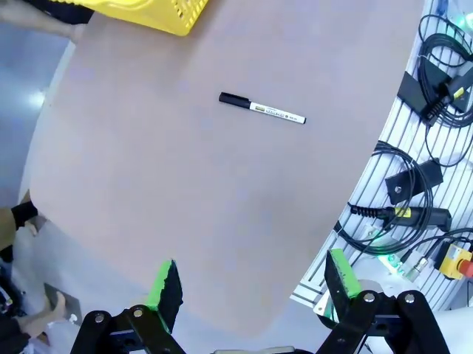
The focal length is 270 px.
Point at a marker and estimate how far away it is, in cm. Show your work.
Pixel: (233, 99)
Edge pixels: (219, 96), (305, 119)
Apparent size = sqrt((305 - 219)^2 + (119 - 96)^2) = 89 px
Actual size: about 13.6 cm
Depth = focal length * actual size / apparent size = 270 * 13.6 / 89 = 41.3 cm
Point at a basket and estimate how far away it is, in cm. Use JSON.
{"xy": [173, 16], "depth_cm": 31.5}
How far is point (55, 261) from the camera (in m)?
1.573
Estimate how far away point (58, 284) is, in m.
1.595
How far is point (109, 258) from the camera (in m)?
0.473
